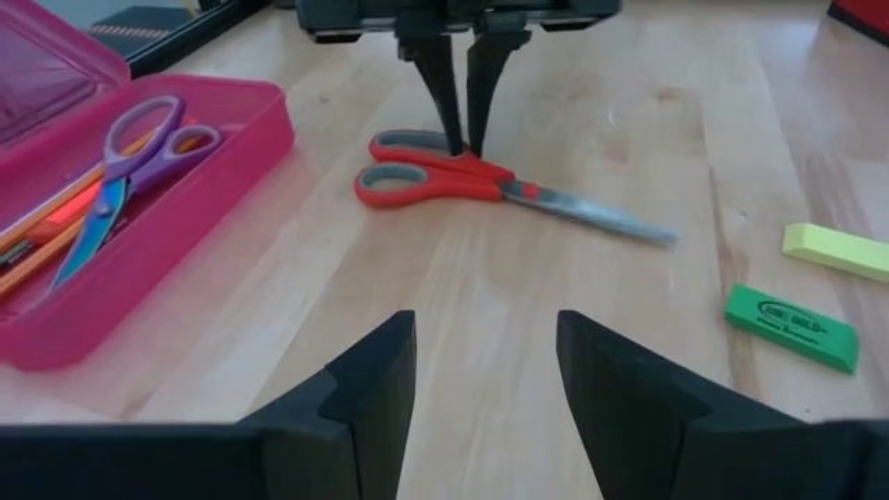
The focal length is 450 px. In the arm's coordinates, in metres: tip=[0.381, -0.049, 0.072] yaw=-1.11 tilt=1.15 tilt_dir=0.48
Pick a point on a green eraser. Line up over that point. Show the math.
Green eraser: pixel (820, 338)
Where the gripper would land: (486, 459)
Gap right in the image: about 0.137 m
Gap up in the image: about 0.040 m
Image right, in the arm's axes = (cos(yaw), sin(yaw)) = (cos(-1.11), sin(-1.11)) = (0.445, -0.896)
Image up, in the arm's axes = (-sin(yaw), cos(yaw)) = (0.896, 0.445)
Move = gap right * image right + gap up * image up = 0.137 * (0.445, -0.896) + 0.040 * (0.896, 0.445) = (0.097, -0.105) m
Target = tip + move = (0.381, -0.049) + (0.097, -0.105) = (0.478, -0.154) m
Length of the move = sqrt(0.097^2 + (-0.105)^2) = 0.143 m
Lined up before moving (within 0.02 m)? 0.143 >= 0.02, so no
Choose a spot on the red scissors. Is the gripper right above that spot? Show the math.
Red scissors: pixel (409, 152)
Where the gripper would land: (486, 459)
Gap right in the image: about -0.039 m
Gap up in the image: about 0.187 m
Image right, in the arm's axes = (cos(yaw), sin(yaw)) = (cos(-1.11), sin(-1.11)) = (0.445, -0.896)
Image up, in the arm's axes = (-sin(yaw), cos(yaw)) = (0.896, 0.445)
Move = gap right * image right + gap up * image up = -0.039 * (0.445, -0.896) + 0.187 * (0.896, 0.445) = (0.150, 0.118) m
Target = tip + move = (0.381, -0.049) + (0.150, 0.118) = (0.531, 0.069) m
Length of the move = sqrt(0.150^2 + 0.118^2) = 0.191 m
Lined up (within 0.02 m)? 0.191 >= 0.02, so no
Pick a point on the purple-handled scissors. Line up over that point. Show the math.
Purple-handled scissors: pixel (136, 171)
Where the gripper would land: (486, 459)
Gap right in the image: about -0.217 m
Gap up in the image: about 0.180 m
Image right, in the arm's axes = (cos(yaw), sin(yaw)) = (cos(-1.11), sin(-1.11)) = (0.445, -0.896)
Image up, in the arm's axes = (-sin(yaw), cos(yaw)) = (0.896, 0.445)
Move = gap right * image right + gap up * image up = -0.217 * (0.445, -0.896) + 0.180 * (0.896, 0.445) = (0.065, 0.275) m
Target = tip + move = (0.381, -0.049) + (0.065, 0.275) = (0.446, 0.226) m
Length of the move = sqrt(0.065^2 + 0.275^2) = 0.283 m
Lined up before moving (within 0.02 m)? 0.283 >= 0.02, so no
